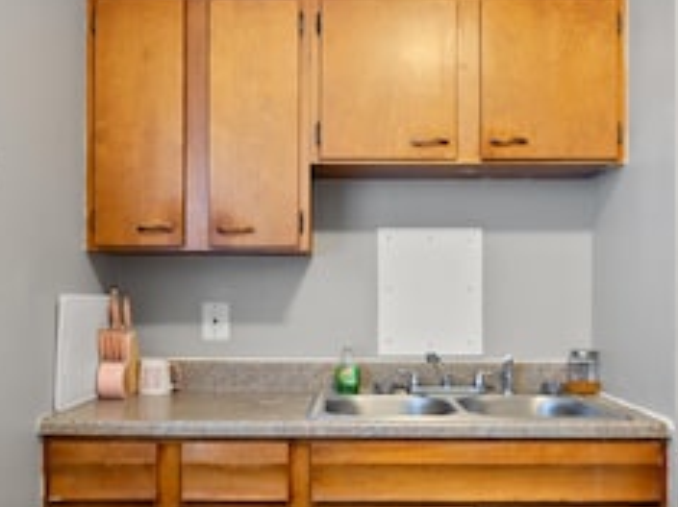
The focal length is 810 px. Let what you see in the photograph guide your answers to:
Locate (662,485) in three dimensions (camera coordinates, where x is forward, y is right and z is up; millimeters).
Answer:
(2074, 852, -615)

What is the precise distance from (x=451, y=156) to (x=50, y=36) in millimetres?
1194

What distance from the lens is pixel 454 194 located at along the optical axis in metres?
2.83

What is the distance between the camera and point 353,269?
2827 mm

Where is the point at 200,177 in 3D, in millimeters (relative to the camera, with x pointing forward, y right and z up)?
(2517, -425, 228)

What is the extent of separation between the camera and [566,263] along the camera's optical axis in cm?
281

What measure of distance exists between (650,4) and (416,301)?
1174 mm

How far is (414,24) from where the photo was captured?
8.26ft

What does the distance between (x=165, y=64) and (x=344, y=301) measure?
3.19 feet

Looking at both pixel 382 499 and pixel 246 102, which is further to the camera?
pixel 246 102

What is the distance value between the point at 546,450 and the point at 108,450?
116 cm

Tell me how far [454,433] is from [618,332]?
0.73 metres

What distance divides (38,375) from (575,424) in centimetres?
141

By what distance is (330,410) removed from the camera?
2.59 meters

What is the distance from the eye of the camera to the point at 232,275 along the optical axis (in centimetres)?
282

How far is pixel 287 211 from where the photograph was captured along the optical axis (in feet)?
8.22

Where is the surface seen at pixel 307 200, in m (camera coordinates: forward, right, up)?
(2.51, -0.09, 0.16)

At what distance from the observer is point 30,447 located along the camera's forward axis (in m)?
2.04

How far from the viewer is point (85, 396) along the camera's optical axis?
2437 mm

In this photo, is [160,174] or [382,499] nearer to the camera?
[382,499]
